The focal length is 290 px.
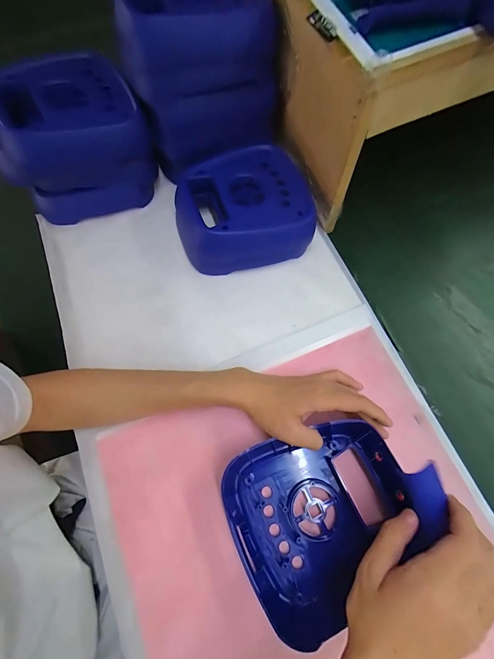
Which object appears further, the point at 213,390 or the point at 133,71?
the point at 133,71

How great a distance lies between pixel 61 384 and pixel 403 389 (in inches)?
15.28

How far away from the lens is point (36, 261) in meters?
1.643

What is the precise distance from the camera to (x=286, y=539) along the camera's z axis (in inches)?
11.97

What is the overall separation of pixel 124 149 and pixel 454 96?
374 mm

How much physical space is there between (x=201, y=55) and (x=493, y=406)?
53.9 centimetres

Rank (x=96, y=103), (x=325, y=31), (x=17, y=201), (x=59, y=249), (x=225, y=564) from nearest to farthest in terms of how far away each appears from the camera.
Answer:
(x=325, y=31)
(x=225, y=564)
(x=96, y=103)
(x=59, y=249)
(x=17, y=201)

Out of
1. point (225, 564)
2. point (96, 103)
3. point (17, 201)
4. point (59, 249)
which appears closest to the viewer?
point (225, 564)

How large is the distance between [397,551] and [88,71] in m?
0.606

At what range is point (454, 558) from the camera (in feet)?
0.667

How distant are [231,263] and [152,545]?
1.119 feet

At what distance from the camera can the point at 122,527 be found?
0.314 meters

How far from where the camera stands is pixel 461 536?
209mm

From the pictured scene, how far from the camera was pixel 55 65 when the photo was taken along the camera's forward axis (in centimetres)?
37.4

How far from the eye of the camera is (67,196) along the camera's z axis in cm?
42.1

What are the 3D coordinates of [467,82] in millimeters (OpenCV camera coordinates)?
(210, -235, 277)

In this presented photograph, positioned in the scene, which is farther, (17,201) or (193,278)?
(17,201)

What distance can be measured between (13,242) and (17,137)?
158.3 centimetres

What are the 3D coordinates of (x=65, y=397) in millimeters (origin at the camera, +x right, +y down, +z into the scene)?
(-190, 71, 304)

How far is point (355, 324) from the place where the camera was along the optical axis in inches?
14.97

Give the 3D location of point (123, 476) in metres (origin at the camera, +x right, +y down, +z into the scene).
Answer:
(-0.142, 0.169, 0.334)

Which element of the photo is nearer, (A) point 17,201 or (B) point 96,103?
(B) point 96,103

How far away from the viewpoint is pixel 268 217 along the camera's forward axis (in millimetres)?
369
